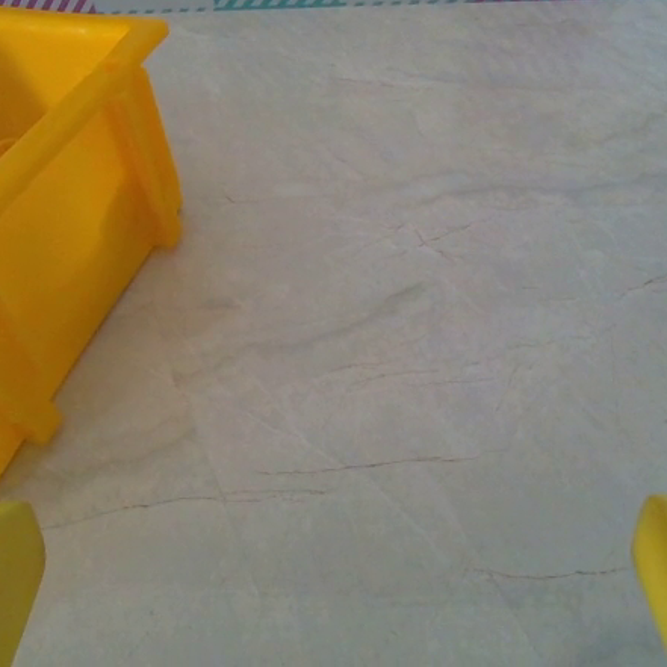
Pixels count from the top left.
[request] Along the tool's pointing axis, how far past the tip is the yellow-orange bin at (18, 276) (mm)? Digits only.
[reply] 82
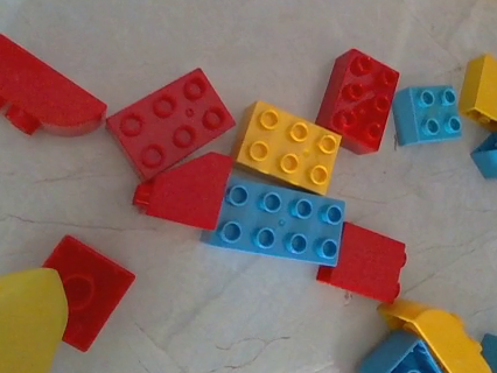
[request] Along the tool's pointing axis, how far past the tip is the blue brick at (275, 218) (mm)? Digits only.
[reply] 102
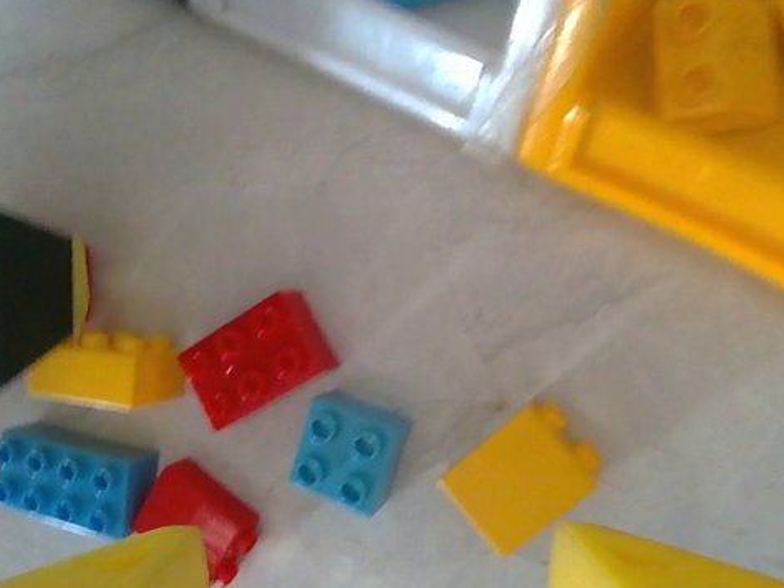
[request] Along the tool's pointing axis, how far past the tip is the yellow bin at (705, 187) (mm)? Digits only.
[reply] 90
